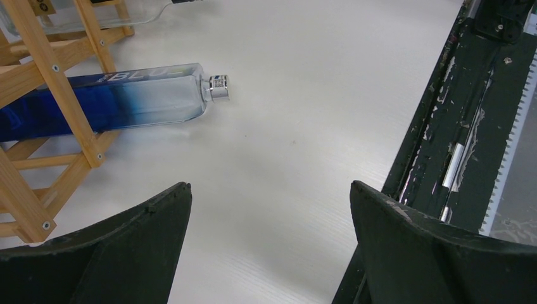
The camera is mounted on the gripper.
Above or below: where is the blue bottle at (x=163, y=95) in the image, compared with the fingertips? above
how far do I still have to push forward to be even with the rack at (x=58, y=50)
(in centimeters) 19.1 cm
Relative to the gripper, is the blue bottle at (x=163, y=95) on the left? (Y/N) Y
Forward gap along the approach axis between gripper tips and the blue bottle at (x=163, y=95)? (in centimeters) 18.1 cm
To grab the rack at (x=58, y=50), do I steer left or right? left
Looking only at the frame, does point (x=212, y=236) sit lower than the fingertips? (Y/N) Y
